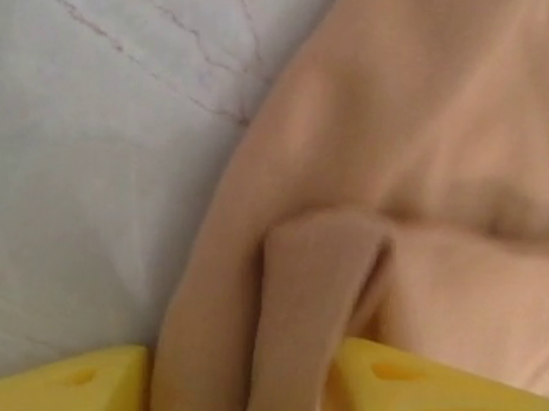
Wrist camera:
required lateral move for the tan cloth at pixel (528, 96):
Right
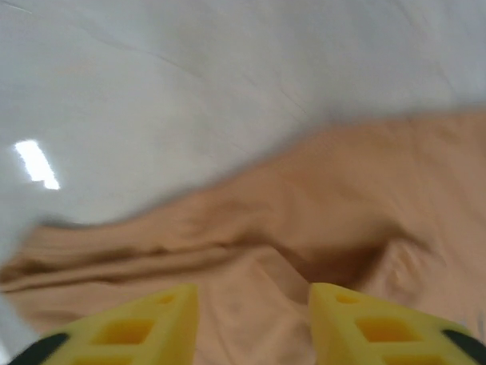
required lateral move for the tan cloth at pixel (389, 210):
Right
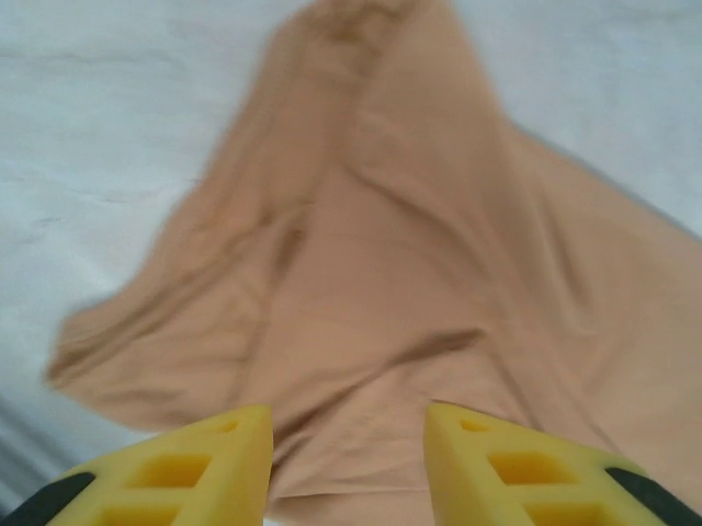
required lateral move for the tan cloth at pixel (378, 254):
Right
